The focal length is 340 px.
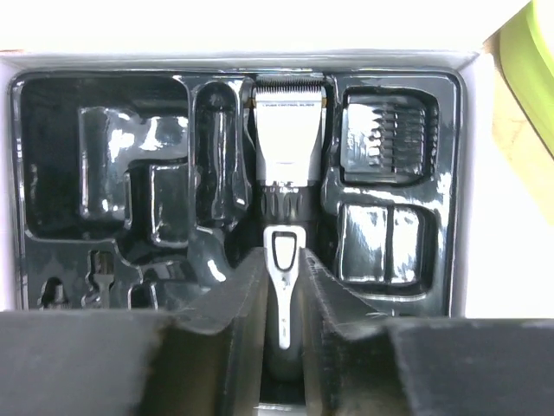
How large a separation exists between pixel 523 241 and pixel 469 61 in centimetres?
13.3

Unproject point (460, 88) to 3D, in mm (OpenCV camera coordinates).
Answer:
(89, -63, 170)

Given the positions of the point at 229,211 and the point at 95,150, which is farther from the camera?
the point at 95,150

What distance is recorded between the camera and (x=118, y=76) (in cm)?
19.6

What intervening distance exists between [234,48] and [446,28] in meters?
0.11

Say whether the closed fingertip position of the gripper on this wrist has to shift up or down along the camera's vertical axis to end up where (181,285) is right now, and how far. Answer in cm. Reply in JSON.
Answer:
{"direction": "down", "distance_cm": 2.6}

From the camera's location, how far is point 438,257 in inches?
7.22

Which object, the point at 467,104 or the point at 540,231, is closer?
the point at 467,104

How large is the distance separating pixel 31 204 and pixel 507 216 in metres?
0.31

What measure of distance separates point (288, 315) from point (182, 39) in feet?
0.53

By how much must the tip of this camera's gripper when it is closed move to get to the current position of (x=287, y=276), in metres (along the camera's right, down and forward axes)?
(0.004, 0.018, 0.044)

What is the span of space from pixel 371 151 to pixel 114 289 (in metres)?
0.17

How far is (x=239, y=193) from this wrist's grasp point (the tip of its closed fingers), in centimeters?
5.8

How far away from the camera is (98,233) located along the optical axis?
22.0 centimetres

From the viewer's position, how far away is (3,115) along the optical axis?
19.3 cm

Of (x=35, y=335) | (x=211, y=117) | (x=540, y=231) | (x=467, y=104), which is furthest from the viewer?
(x=540, y=231)

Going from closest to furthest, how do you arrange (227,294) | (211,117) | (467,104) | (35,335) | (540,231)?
(35,335) → (227,294) → (467,104) → (211,117) → (540,231)

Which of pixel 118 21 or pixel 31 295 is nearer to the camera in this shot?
pixel 118 21

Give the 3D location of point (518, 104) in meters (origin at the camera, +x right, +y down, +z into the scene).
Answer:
(0.154, -0.072, 0.221)

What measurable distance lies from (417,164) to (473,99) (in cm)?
4.1

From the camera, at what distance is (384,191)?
18.8 centimetres

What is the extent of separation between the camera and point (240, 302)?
8.5 cm

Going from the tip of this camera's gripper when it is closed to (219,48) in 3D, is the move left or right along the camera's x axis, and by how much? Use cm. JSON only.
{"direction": "left", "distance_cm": 3.2}

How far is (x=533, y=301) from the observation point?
0.23m

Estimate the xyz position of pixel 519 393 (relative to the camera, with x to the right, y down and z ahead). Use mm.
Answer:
(20, 16, 29)

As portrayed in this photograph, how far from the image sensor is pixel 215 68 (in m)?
0.19

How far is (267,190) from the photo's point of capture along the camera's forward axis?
0.19 metres
